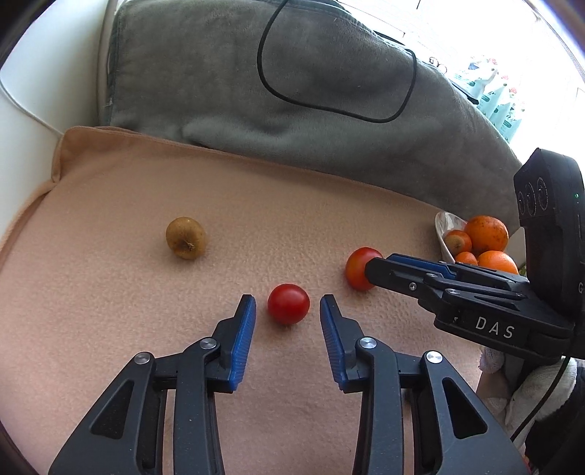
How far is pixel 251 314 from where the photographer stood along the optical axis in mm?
106

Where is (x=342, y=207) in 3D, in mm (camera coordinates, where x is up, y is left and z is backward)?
(37, -58, -232)

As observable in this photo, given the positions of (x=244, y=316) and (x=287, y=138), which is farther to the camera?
(x=287, y=138)

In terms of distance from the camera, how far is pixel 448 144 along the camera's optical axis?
20.4cm

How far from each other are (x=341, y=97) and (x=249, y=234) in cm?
16.1

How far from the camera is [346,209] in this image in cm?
23.2

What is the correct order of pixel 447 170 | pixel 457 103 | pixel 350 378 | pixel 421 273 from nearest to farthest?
pixel 350 378
pixel 421 273
pixel 457 103
pixel 447 170

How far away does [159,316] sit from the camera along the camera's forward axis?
0.364 feet

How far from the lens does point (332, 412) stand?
0.327 ft

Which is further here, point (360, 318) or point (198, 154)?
point (198, 154)

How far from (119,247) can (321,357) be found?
15.6 cm

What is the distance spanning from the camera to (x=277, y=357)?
0.385 ft

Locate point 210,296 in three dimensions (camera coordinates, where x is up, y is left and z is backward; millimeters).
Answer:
(-33, 48, -131)

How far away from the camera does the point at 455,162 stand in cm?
22.6

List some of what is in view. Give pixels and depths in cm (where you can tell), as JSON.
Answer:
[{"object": "larger tomato", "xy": [361, 267], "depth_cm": 15.7}, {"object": "black cable", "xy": [329, 109]}, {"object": "small red tomato", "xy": [288, 303], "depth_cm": 12.5}, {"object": "flowered white plate", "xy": [447, 227], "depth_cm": 25.7}, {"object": "brownish-yellow round fruit", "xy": [186, 238], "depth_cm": 13.0}, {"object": "grey cushion", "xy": [292, 91], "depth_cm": 17.9}]

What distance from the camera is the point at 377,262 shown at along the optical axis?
142 millimetres

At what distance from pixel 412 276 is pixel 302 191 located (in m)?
0.14
